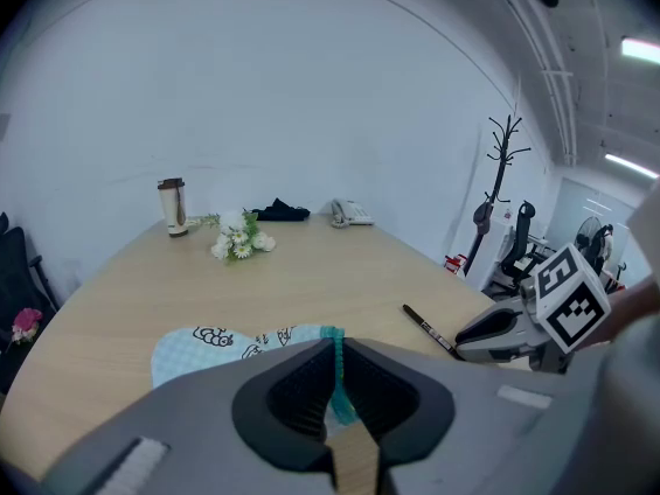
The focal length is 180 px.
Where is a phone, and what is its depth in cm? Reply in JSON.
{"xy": [351, 213], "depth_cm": 79.7}
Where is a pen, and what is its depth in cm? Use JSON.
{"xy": [412, 314], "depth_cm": 29.9}
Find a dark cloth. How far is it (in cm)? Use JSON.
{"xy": [278, 211], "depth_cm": 75.2}
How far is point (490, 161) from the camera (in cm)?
131.0
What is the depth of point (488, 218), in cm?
119.4
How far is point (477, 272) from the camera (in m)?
1.689
